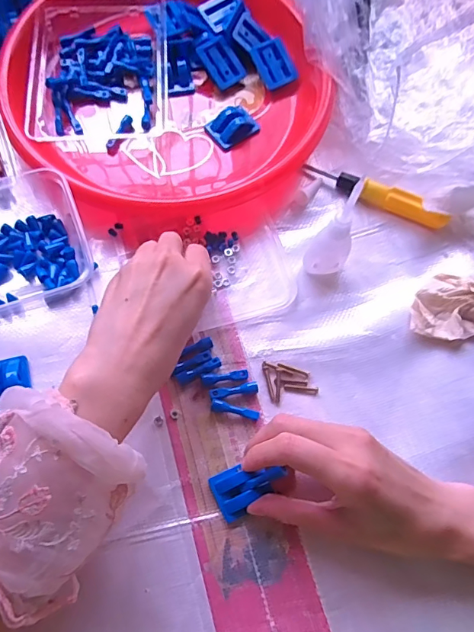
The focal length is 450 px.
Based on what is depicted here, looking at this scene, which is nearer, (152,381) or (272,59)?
(152,381)

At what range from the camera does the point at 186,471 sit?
0.324 m

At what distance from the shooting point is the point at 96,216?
399mm

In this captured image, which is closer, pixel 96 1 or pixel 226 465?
pixel 226 465

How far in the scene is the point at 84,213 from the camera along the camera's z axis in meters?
0.396

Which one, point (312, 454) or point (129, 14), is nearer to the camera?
point (312, 454)

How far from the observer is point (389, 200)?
431 millimetres

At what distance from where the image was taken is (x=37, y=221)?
1.306 feet

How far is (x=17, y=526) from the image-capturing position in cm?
20.4

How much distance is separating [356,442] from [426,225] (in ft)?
0.772

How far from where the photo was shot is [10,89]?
0.421 metres

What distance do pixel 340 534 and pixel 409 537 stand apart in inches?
1.61

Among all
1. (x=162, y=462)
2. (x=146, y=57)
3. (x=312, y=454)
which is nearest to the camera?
(x=312, y=454)

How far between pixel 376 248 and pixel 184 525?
285mm

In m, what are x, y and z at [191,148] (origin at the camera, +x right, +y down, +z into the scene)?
(-0.043, -0.149, 0.436)

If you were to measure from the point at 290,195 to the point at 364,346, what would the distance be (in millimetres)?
154

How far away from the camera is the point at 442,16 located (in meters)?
0.475

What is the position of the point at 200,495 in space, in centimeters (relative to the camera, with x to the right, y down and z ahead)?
(-2.7, 13.2, 31.7)

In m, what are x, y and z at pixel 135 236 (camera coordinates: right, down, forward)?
(-0.091, -0.067, 0.408)

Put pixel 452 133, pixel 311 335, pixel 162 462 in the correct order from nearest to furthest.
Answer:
1. pixel 162 462
2. pixel 311 335
3. pixel 452 133

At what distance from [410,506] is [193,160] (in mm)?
337

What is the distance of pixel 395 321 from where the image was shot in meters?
0.387

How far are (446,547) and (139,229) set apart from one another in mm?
337
